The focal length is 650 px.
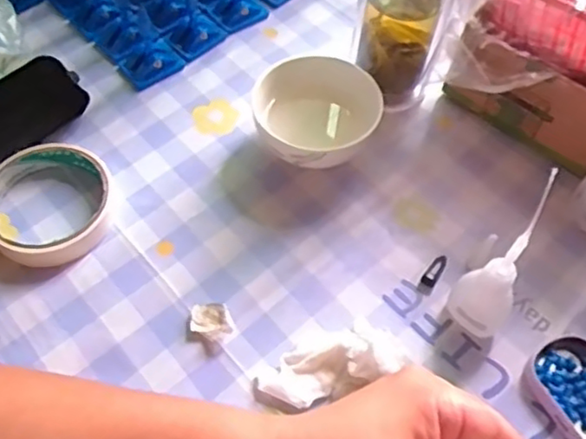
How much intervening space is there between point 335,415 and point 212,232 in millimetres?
175

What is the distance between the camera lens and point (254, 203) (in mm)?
452

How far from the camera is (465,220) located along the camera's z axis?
46.0cm

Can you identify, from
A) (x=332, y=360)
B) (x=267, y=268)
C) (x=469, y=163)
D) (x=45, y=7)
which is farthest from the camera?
(x=45, y=7)

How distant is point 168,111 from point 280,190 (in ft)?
0.374

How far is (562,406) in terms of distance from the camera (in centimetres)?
38.8

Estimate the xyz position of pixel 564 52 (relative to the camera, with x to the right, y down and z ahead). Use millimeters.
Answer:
(176, -109, 430)

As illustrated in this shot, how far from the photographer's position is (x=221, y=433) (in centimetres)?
30.2

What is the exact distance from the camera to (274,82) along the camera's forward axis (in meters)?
0.466

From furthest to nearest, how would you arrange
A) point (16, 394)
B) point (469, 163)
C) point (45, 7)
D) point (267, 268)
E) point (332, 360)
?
point (45, 7) > point (469, 163) > point (267, 268) > point (332, 360) > point (16, 394)

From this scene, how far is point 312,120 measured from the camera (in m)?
0.483

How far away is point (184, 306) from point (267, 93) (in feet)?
0.534

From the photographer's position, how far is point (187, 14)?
20.43 inches

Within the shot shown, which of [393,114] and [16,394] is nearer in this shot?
[16,394]

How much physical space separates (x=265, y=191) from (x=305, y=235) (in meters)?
0.044

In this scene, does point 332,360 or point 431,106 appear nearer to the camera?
point 332,360

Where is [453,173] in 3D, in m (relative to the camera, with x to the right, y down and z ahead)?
(0.117, -0.034, 0.481)

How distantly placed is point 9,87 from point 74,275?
0.152 metres

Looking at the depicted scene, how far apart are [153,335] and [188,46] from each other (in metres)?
0.243

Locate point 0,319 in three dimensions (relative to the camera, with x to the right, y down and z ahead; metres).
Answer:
(-0.181, 0.062, 0.397)

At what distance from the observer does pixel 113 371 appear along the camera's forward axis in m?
0.385

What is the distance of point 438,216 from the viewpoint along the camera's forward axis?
0.460m
